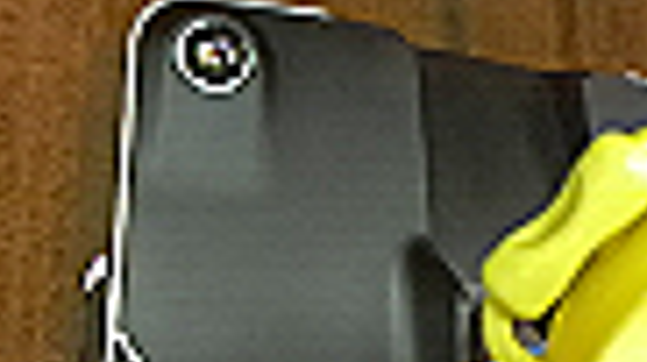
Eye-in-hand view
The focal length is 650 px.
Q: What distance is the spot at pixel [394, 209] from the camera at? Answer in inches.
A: 19.7in
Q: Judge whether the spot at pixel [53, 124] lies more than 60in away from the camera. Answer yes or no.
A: no
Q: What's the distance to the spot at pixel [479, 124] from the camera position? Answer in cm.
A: 60.3cm
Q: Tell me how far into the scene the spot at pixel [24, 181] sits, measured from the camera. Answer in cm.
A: 69.6cm
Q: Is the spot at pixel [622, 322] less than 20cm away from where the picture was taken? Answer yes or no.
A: yes
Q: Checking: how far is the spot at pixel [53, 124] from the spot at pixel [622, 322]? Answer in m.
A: 0.677m
